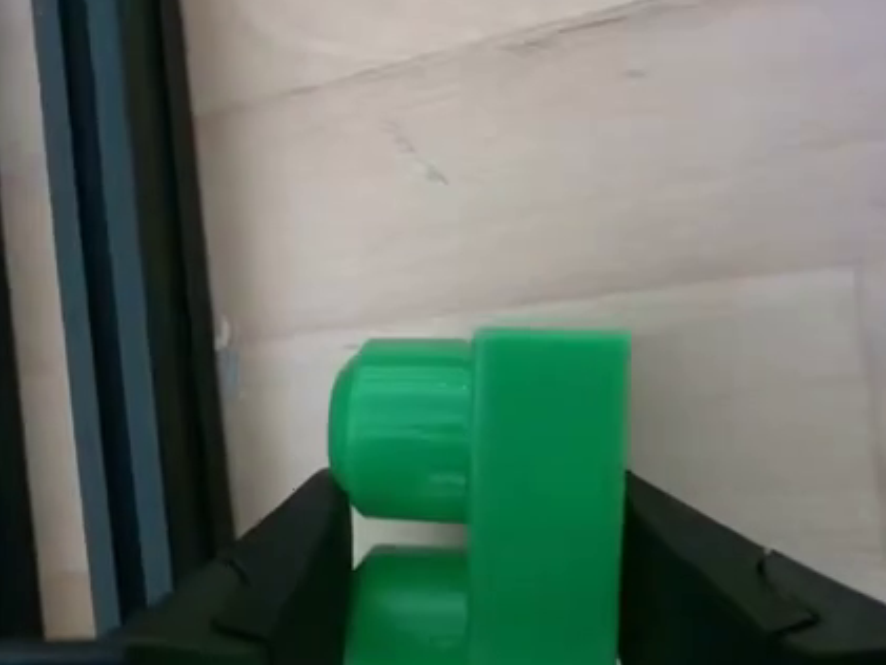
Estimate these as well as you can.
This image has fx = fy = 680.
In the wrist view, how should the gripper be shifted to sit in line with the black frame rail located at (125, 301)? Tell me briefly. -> 5.9 centimeters left and 2.6 centimeters up, then it's aligned.
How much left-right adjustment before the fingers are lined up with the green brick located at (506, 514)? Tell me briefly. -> 0.3 centimeters right, more or less.
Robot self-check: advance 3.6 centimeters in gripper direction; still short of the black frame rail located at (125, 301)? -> Nope
